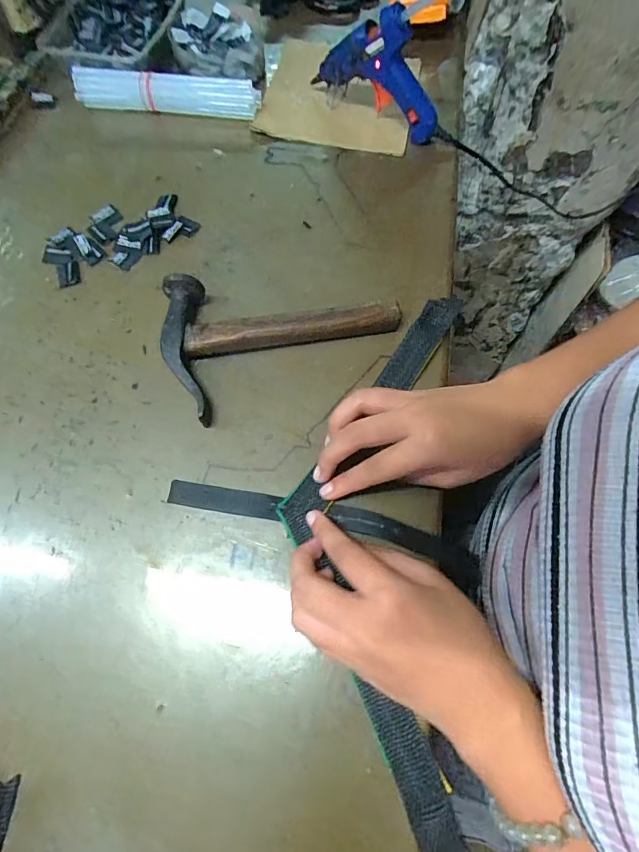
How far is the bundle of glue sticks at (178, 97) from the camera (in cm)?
45.3
